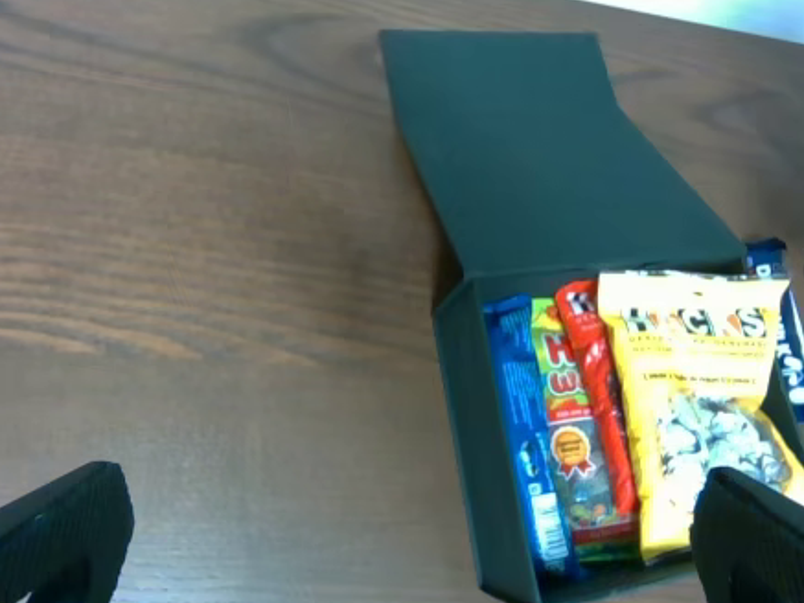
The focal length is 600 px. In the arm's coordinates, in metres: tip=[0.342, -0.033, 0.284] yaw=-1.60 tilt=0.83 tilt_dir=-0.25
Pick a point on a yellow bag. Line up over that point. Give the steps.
Yellow bag: pixel (694, 322)
Going straight down, the gripper lands at: (295, 500)
Error right in the image ≈ 0.232 m
Error up in the image ≈ 0.105 m
Image right, in the arm's axes = (cos(yaw), sin(yaw)) = (cos(-1.60), sin(-1.60)) = (-0.029, -1.000)
Image up, in the arm's axes = (-sin(yaw), cos(yaw)) = (1.000, -0.029)
Move = error right * image right + error up * image up = 0.232 * (-0.029, -1.000) + 0.105 * (1.000, -0.029) = (0.098, -0.235) m
New position = tip + move = (0.342, -0.033) + (0.098, -0.235) = (0.440, -0.268) m
Distance to move = sqrt(0.098^2 + (-0.235)^2) = 0.255 m
Lined up before moving (within 0.02 m)? 0.255 >= 0.02, so no
